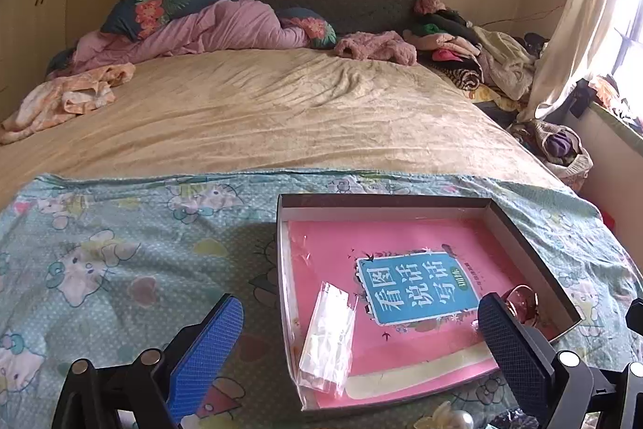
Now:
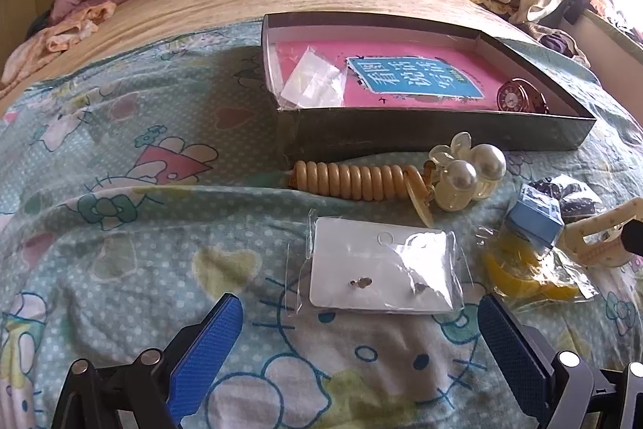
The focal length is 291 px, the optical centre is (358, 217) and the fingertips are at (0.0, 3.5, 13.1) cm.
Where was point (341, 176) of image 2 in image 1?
out of view
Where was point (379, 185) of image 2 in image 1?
out of view
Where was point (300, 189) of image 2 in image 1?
out of view
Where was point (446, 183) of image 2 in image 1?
out of view
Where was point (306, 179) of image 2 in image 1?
out of view
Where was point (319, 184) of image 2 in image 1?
out of view
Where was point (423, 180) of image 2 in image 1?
out of view
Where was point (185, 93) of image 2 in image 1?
[204, 300]
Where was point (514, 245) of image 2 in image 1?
out of view
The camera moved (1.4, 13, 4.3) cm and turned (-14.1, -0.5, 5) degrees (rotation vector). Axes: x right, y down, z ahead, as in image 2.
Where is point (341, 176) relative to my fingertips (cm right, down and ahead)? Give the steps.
Same point in image 1: out of view, so can't triangulate
Depth ≈ 14.2 cm
Right of the camera = (x - centre x) × depth / focal length = (341 - 358) × 14.2 / 291 = -0.8 cm
Down from the camera = (y - centre y) × depth / focal length = (176 - 217) × 14.2 / 291 = -2.0 cm
From the fingertips = (right, down, depth) - fingertips = (-0.8, -2.0, 14.2) - (0.0, 3.5, 13.1) = (-0.8, -5.5, 1.1) cm
Between the fingers? no
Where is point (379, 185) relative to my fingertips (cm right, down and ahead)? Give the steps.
Same point in image 1: out of view, so can't triangulate
Depth ≈ 14.4 cm
Right of the camera = (x - centre x) × depth / focal length = (379 - 358) × 14.4 / 291 = 1.0 cm
Down from the camera = (y - centre y) × depth / focal length = (185 - 217) × 14.4 / 291 = -1.6 cm
From the fingertips = (right, down, depth) - fingertips = (1.0, -1.6, 14.4) - (0.0, 3.5, 13.1) = (1.0, -5.1, 1.3) cm
Between the fingers? no
